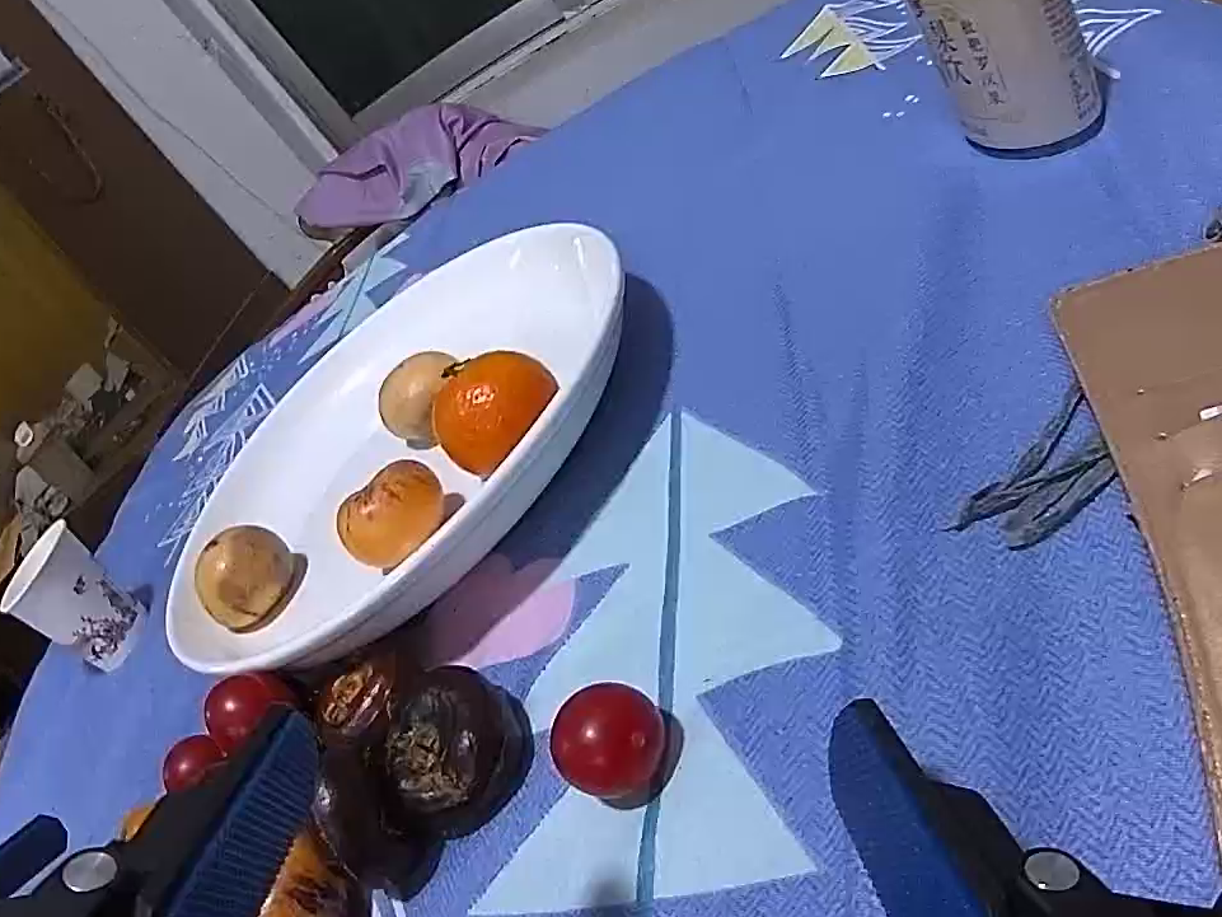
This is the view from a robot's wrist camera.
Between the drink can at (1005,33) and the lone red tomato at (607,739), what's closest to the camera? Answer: The lone red tomato is in front.
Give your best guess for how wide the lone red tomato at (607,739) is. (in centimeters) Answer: About 2.8 cm, judging by the image.
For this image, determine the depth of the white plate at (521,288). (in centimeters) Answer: Approximately 37.1 cm.
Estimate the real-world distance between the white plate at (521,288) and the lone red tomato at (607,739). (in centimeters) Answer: approx 25.9 cm
